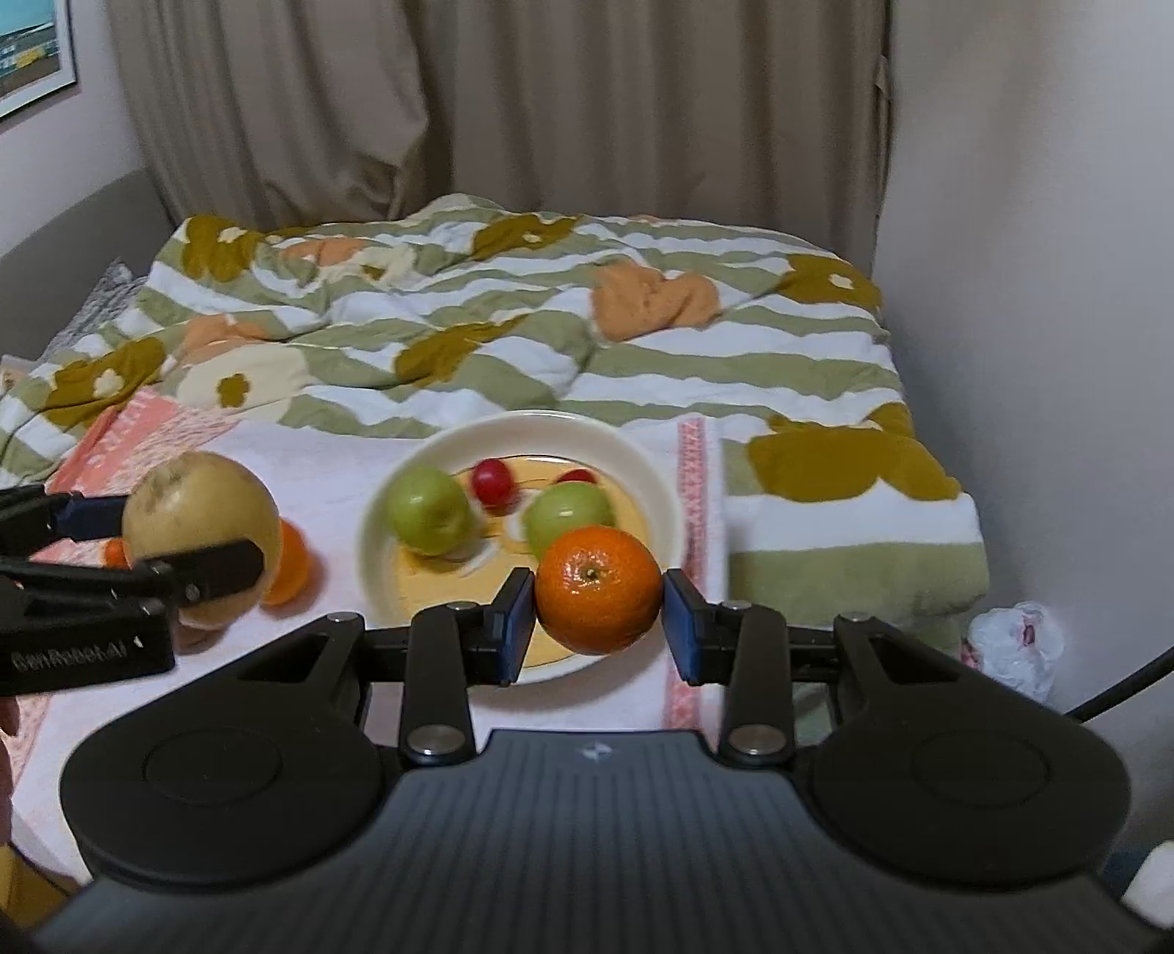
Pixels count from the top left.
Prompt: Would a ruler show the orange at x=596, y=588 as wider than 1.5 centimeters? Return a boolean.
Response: True

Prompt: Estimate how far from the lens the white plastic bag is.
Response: 49.4 centimeters, roughly.

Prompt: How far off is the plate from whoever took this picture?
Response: I'd estimate 37.9 centimeters.

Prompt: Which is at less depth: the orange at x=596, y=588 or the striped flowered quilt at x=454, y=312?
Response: It's the orange.

